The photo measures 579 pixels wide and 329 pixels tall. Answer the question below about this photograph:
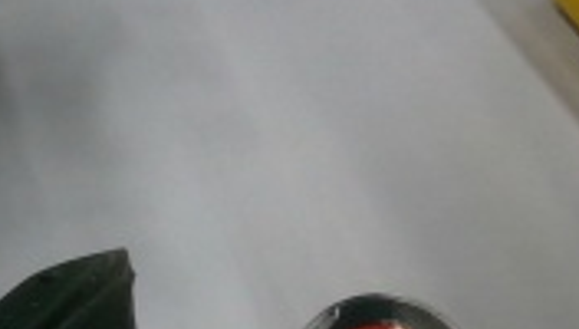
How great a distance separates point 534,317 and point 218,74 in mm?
169

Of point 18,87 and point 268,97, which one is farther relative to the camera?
point 18,87

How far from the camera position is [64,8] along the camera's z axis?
36.0cm

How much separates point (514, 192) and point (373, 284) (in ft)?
0.213

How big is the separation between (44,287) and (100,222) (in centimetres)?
20.2

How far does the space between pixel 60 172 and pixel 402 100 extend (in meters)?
0.141

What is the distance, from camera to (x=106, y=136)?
0.307 meters

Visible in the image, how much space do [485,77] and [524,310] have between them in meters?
0.108

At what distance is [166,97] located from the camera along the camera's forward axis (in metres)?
0.316

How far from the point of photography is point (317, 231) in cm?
26.3

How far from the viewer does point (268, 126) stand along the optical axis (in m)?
0.298

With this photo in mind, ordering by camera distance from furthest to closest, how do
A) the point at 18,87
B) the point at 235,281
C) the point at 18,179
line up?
the point at 18,87, the point at 18,179, the point at 235,281

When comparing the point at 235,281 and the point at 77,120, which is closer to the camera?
the point at 235,281

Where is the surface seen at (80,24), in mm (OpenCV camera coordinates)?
(-94, -63, 351)

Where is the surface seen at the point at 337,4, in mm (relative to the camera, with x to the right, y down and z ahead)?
(23, -72, 336)

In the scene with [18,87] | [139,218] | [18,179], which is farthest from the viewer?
[18,87]

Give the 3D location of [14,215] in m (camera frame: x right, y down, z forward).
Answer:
(-0.105, 0.021, 0.289)

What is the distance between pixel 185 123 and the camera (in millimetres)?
306

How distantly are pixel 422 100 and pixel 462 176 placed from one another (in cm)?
4.1

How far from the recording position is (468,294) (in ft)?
0.782

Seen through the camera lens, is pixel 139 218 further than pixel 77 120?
No

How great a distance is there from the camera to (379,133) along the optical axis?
0.943 ft

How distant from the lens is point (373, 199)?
268mm
